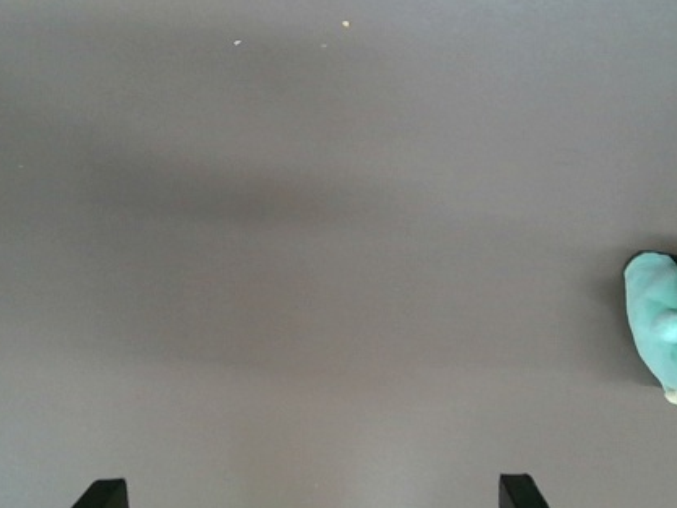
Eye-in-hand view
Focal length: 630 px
The z-distance from the camera to the surface at column 270, row 46 is forty-six centimetres.
The straight-line distance between the surface at column 500, row 387 and the surface at column 111, row 198 is thirty-seven centimetres.
The scene depth at the surface at column 500, row 387 is fifty-six centimetres.
The depth of the surface at column 156, row 210 is fifty-two centimetres.
Of the surface at column 236, row 453 and the surface at column 101, row 20, nearest the camera position is the surface at column 101, row 20.
The surface at column 111, row 198 appears at a camera distance of fifty-two centimetres.
Seen from the camera, the surface at column 239, row 359 lies at a depth of fifty-seven centimetres.
